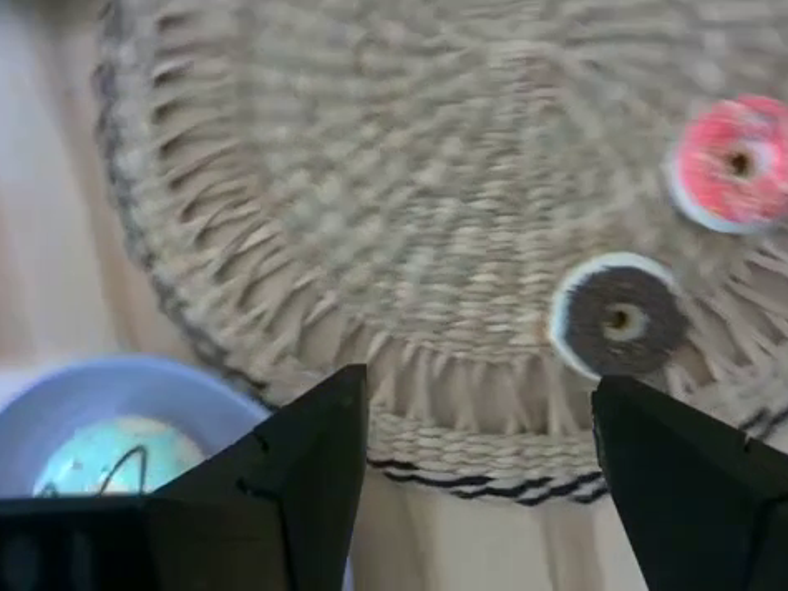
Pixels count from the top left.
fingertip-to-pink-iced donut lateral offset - 9.9 cm to the right
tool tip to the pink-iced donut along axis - 10.1 cm
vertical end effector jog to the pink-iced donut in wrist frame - 3.5 cm up
